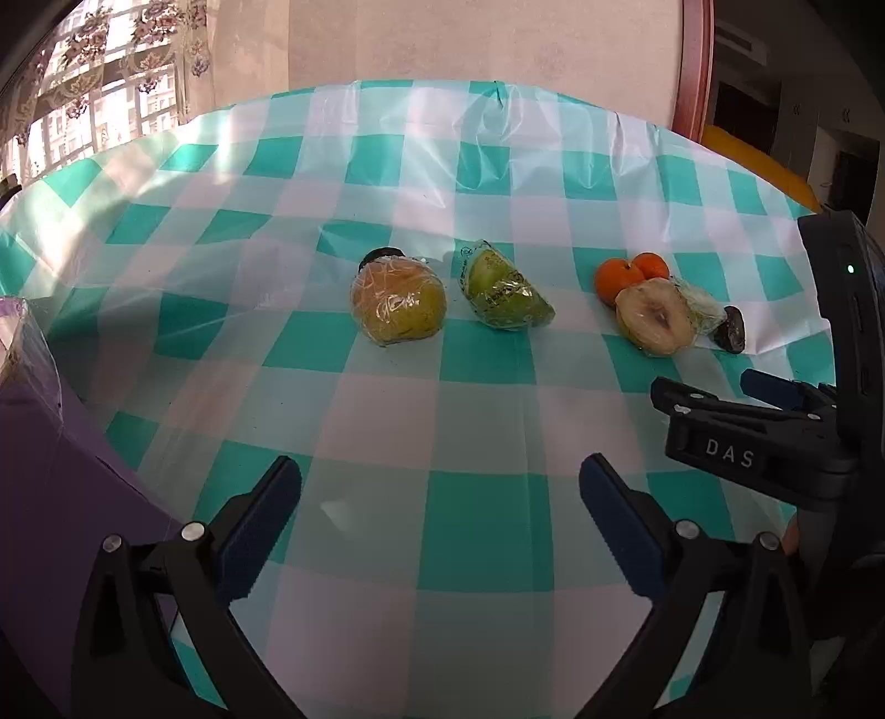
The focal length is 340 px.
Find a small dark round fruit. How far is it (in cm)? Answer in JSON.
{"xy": [729, 335], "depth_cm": 21.3}
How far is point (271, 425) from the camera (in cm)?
16.6
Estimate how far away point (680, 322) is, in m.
0.201
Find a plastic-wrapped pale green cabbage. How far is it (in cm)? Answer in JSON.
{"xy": [505, 300], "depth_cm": 19.1}
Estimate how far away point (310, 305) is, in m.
0.241
